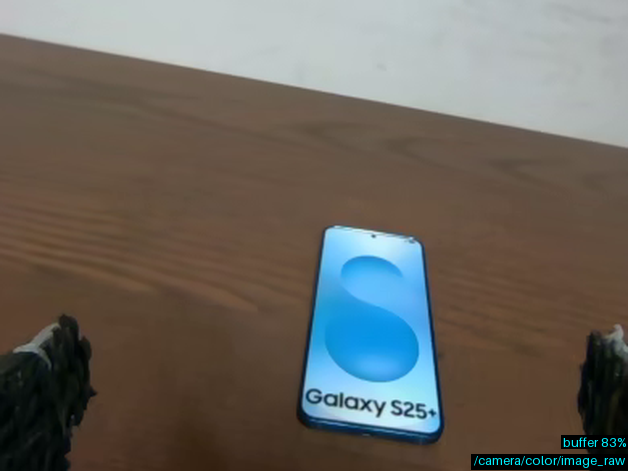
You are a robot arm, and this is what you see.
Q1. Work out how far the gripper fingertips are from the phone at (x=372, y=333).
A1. 22.1 cm

